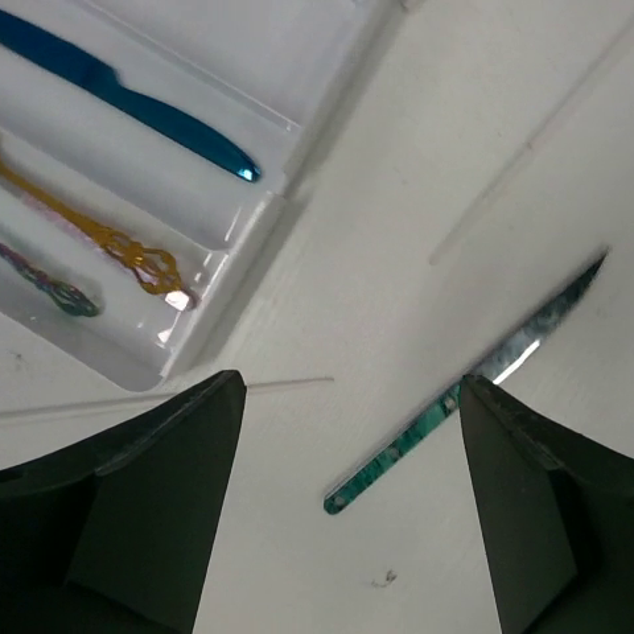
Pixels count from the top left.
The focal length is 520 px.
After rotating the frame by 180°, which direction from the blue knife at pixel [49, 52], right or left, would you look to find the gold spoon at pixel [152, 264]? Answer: left
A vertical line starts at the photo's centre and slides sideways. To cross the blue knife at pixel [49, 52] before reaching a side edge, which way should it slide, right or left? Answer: left
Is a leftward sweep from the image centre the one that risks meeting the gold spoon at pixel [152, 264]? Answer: yes
